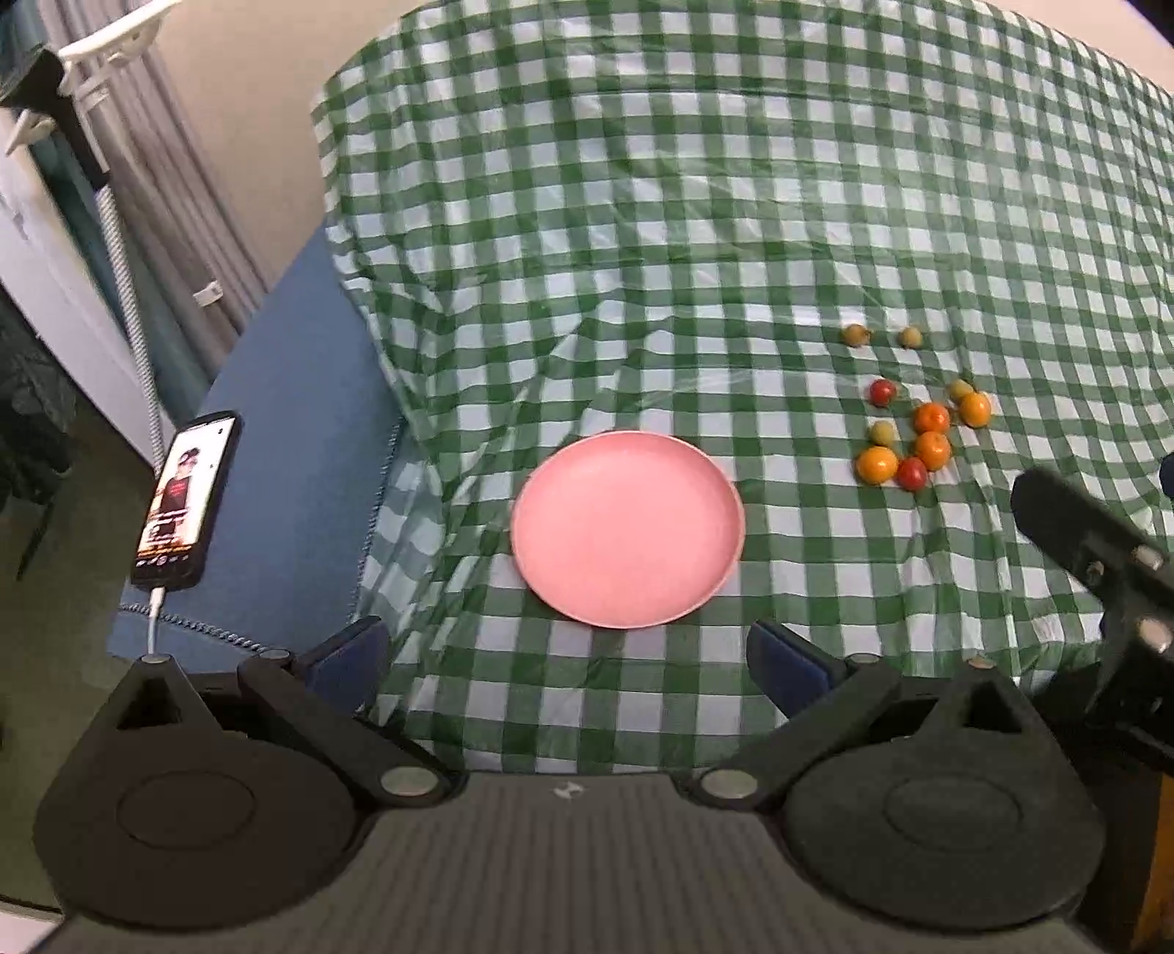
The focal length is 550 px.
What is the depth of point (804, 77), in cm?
50.1
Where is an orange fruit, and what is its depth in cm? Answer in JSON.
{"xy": [931, 445], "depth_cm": 45.3}
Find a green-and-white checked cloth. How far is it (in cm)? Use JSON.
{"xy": [617, 213], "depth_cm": 61.8}
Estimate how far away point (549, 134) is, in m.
0.572
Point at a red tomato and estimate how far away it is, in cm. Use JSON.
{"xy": [882, 389], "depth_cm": 50.6}
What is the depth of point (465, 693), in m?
0.412
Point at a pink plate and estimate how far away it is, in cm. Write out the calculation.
Location: (629, 528)
Opposite edges: (511, 529), (744, 529)
Span in the image = 744 − 511 = 233 px
True span ≈ 19.9 cm
Depth = focal length × true span ÷ span in the image = 550 × 19.9 ÷ 233 = 47.0 cm
